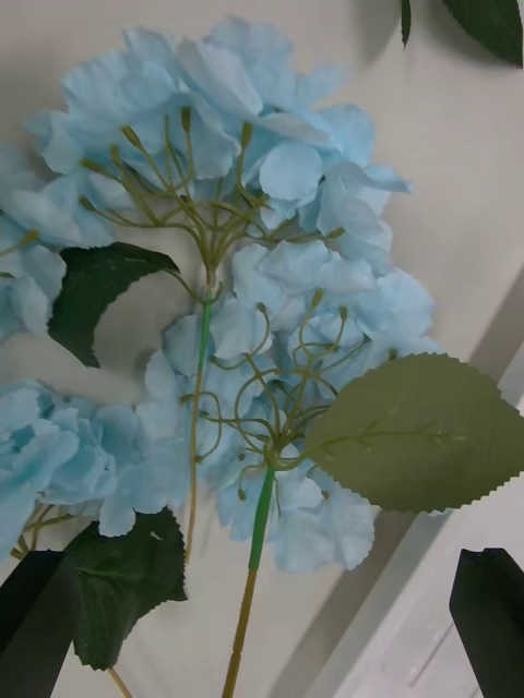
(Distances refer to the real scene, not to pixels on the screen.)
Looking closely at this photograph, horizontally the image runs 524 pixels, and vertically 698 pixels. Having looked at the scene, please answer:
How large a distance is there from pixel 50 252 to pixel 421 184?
8.09 inches

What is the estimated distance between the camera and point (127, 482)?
22.5 cm

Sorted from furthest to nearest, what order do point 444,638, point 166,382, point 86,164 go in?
point 444,638, point 166,382, point 86,164

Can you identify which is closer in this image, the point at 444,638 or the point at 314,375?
the point at 314,375

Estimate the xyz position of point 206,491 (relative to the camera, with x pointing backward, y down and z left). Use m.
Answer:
(-0.274, 0.090, 0.032)

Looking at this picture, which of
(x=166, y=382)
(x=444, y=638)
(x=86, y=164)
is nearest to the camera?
(x=86, y=164)

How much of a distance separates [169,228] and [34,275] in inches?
2.95

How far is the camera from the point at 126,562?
242mm

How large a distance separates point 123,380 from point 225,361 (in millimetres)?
64

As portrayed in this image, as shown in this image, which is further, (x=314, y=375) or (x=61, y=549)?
(x=61, y=549)

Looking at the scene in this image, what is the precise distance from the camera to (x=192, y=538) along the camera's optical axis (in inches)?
11.03

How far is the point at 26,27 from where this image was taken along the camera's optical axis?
217mm

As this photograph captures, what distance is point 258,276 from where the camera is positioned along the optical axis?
0.23m

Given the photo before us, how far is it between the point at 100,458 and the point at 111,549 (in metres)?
0.06

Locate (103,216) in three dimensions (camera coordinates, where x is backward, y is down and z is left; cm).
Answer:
(-23.2, -7.3, 8.3)

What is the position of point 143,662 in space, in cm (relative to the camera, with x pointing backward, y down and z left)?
(-29.7, 21.9, 7.9)

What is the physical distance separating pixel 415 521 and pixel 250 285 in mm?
178

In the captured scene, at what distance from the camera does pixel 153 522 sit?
26.3cm

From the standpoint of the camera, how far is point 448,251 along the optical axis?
25.4cm

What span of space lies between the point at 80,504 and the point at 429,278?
24.1 cm

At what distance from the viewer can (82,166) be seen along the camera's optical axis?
0.21 meters

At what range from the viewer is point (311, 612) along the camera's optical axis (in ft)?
0.98

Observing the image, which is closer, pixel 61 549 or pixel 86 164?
pixel 86 164
